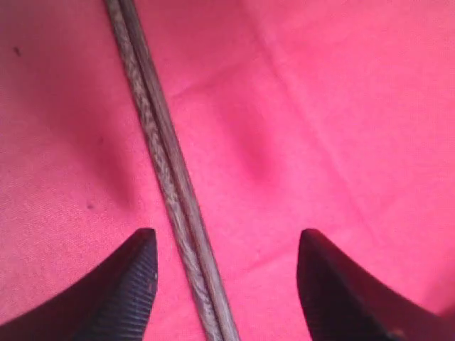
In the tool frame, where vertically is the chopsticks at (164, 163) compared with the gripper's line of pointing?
up 25 mm
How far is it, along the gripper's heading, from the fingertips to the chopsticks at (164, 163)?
about 21 mm
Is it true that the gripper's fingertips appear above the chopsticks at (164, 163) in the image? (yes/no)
no
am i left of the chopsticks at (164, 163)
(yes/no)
no
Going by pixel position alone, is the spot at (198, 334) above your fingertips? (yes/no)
no
